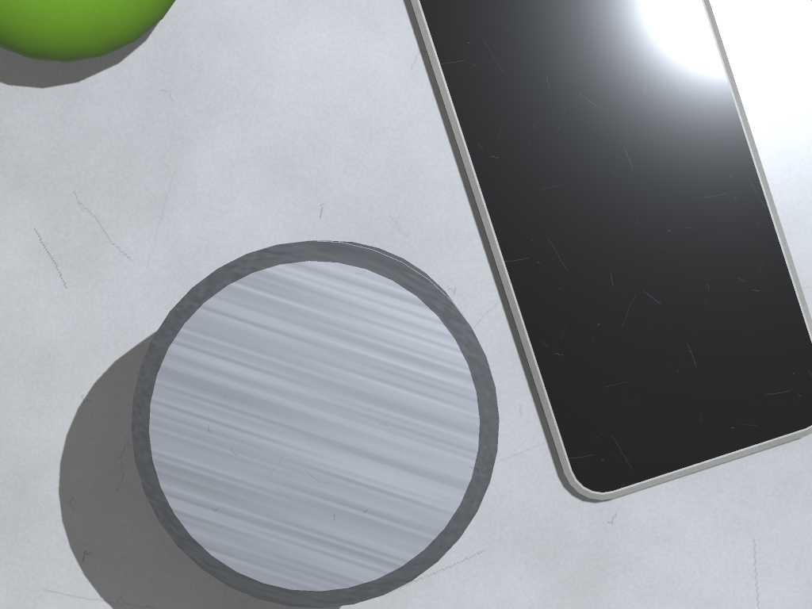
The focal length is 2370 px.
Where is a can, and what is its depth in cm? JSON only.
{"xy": [315, 423], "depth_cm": 47.3}
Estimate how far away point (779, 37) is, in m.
0.58
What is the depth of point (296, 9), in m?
0.58
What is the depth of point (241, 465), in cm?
47.3
